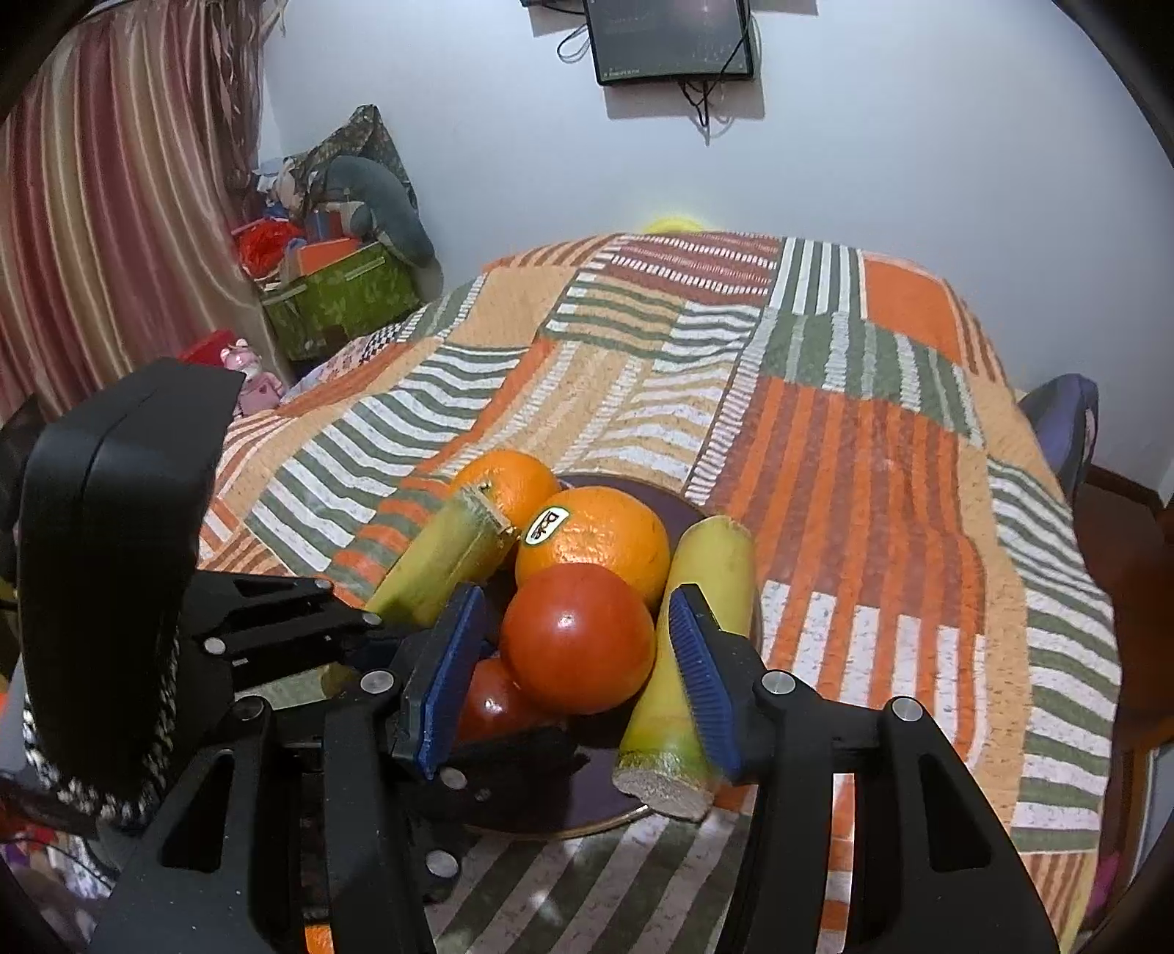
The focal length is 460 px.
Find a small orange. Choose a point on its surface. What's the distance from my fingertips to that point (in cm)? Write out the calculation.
Where the fingertips would meet: at (577, 611), depth ≈ 12.9 cm
Small orange: at (585, 525), depth ≈ 17.9 cm
Ahead = object depth - fingertip depth = 17.9 - 12.9 = 5.0 cm
Right of the fingertips ≈ 0.4 cm
Down from the fingertips ≈ -2.1 cm
Total distance = √(ahead² + right² + down²) = √(5.0² + 0.4² + (-2.1)²) = 5.4 cm
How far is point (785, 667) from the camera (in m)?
0.167
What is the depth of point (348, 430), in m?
0.372
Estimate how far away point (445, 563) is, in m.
0.173
